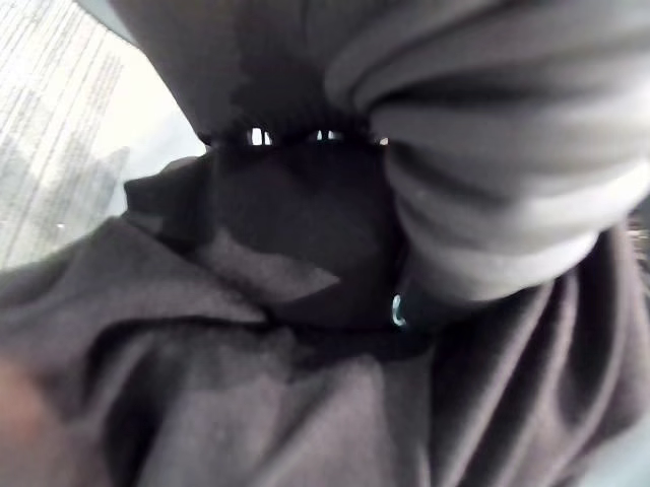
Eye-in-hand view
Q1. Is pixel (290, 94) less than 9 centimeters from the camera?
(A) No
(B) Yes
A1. (B) Yes

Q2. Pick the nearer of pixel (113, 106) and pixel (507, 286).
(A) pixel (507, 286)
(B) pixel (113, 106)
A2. (A) pixel (507, 286)

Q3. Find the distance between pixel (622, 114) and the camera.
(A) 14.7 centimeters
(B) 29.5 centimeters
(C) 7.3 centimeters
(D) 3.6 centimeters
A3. (D) 3.6 centimeters

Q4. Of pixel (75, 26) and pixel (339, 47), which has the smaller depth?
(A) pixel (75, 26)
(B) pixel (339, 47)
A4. (B) pixel (339, 47)

